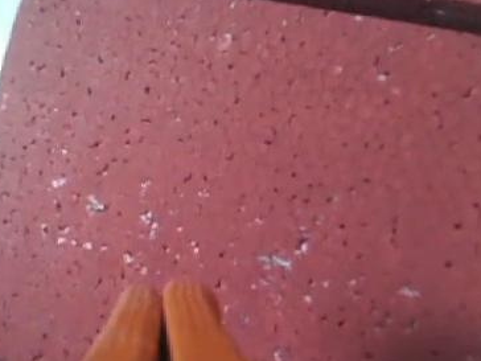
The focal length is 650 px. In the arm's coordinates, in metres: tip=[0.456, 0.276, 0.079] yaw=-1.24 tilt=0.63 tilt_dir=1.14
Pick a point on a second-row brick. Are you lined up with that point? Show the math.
Second-row brick: at (276, 173)
Spot straight below the gripper: (253, 298)
Offset right in the picture ≈ 0.006 m
Offset up in the picture ≈ 0.032 m
Picture right, in the arm's axes = (cos(yaw), sin(yaw)) = (cos(-1.24), sin(-1.24)) = (0.325, -0.946)
Picture up, in the arm's axes = (-sin(yaw), cos(yaw)) = (0.946, 0.325)
Move = offset right · picture right + offset up · picture up = 0.006 · (0.325, -0.946) + 0.032 · (0.946, 0.325) = (0.032, 0.005) m
Target = tip + move = (0.456, 0.276) + (0.032, 0.005) = (0.488, 0.281) m
Distance to move = √(0.032² + 0.005²) = 0.032 m
Lined up (within 0.02 m)? 0.032 ≥ 0.02, so no
